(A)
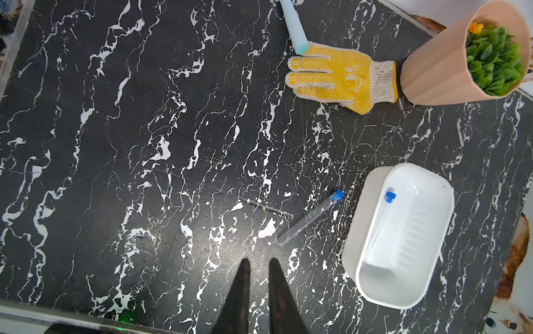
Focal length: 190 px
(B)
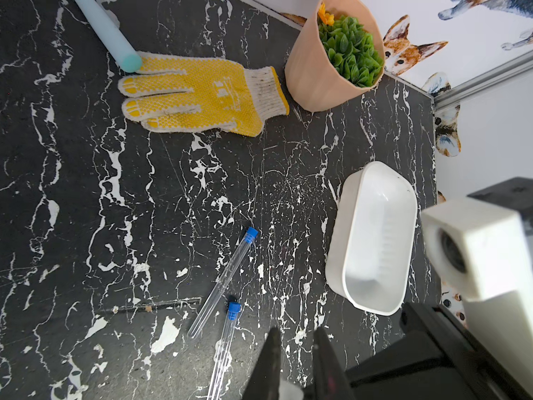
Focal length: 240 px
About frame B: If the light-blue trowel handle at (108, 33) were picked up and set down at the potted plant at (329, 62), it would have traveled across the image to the right.
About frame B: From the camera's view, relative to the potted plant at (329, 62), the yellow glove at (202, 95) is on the left.
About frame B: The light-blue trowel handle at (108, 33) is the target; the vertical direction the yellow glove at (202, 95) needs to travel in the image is up.
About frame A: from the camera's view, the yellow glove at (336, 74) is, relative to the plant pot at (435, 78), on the left.
